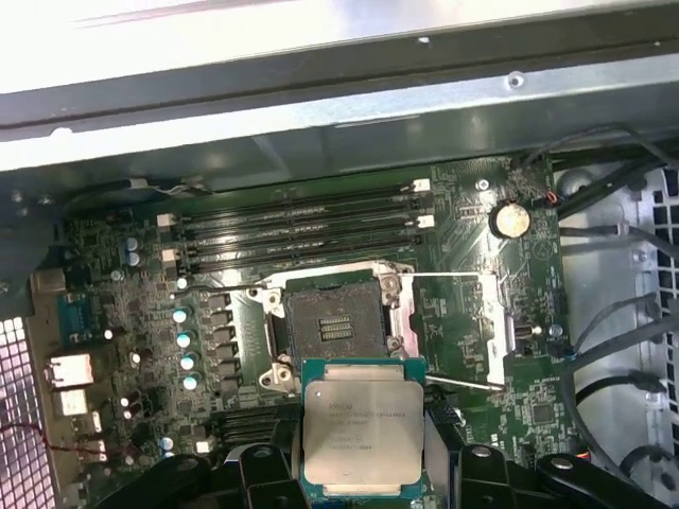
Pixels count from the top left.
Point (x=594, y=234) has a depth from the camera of 27.2 cm.
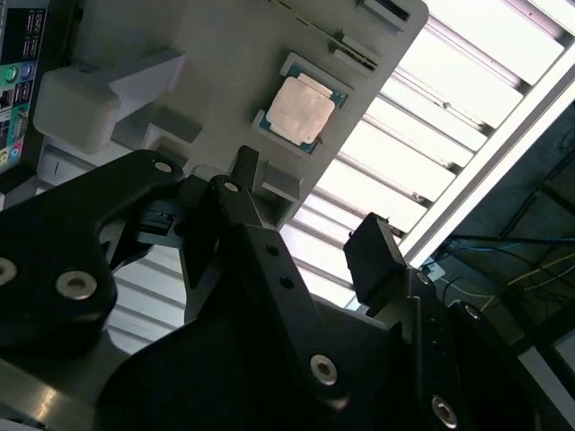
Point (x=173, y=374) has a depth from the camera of 5.9 cm.
